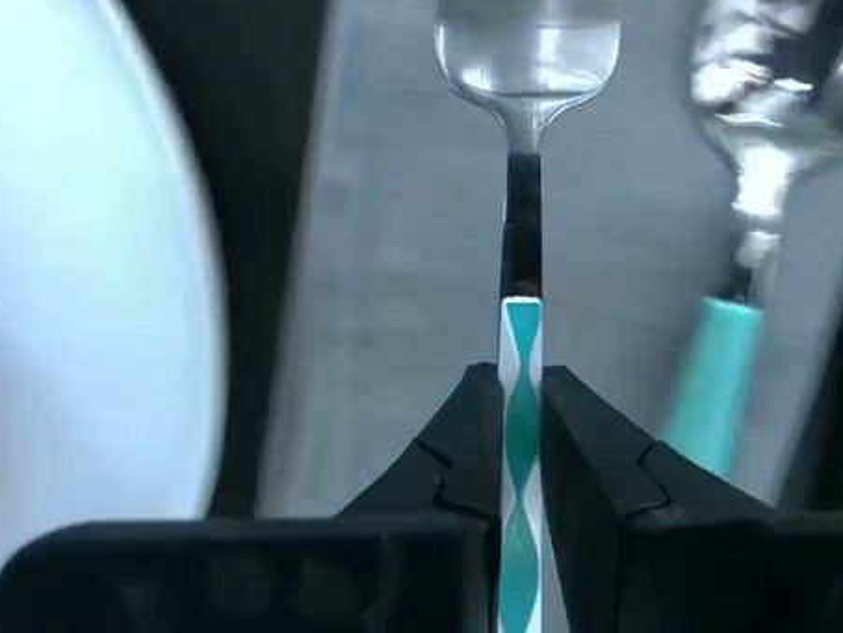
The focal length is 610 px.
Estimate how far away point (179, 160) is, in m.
0.143
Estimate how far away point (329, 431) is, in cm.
15.3
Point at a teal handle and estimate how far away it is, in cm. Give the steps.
Pixel: (702, 431)
Edges: (681, 378), (746, 394)
Size in the image = sqrt((746 - 681)^2 + (394 - 378)^2) = 67 px
True size: about 1.4 cm
Distance from the camera = focal length * true size / size in the image = 610 * 1.4 / 67 = 12.7 cm
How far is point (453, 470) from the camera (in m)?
0.068
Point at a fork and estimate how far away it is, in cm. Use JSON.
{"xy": [528, 17], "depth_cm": 9.2}
